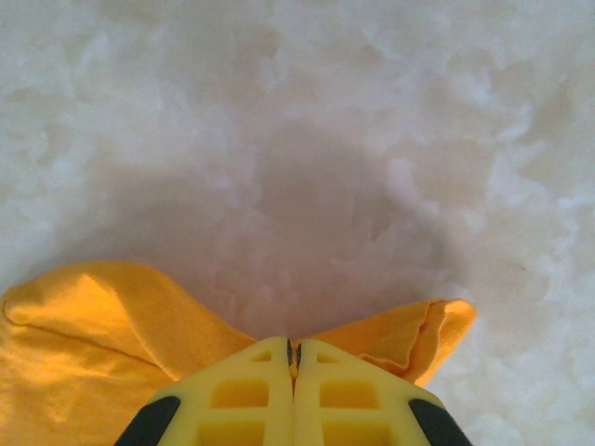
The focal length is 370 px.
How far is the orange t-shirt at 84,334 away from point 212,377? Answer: 0.133 meters
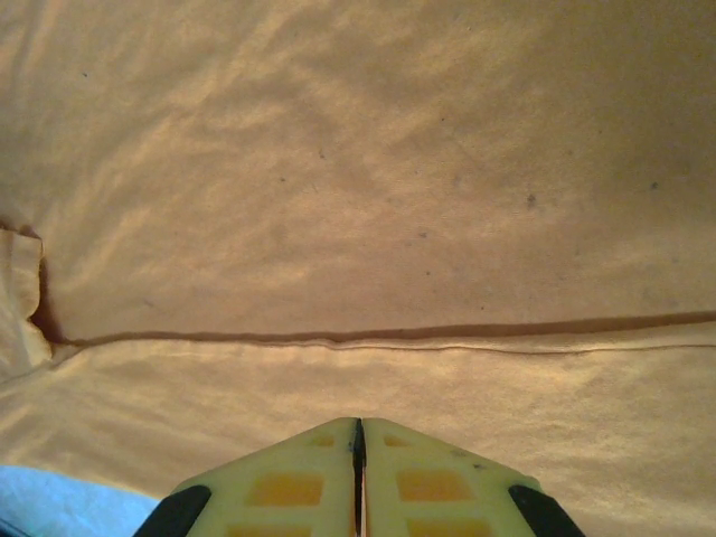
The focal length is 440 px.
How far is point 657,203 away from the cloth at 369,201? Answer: 0.093 meters
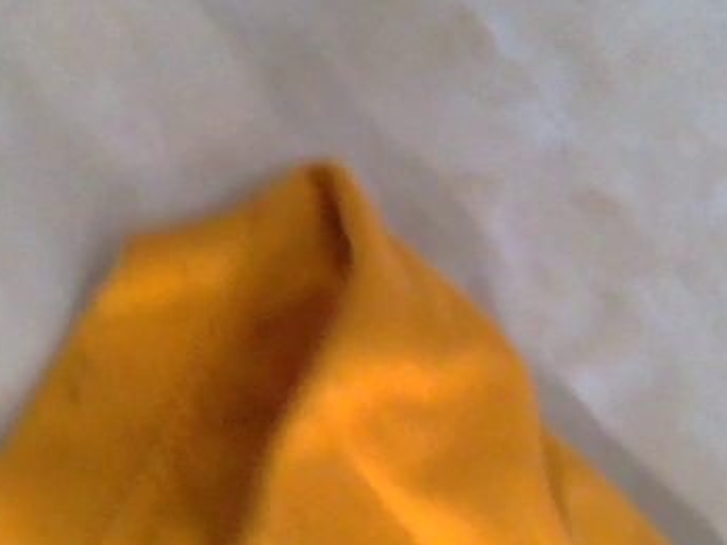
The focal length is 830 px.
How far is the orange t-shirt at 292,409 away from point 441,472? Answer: 0.028 meters
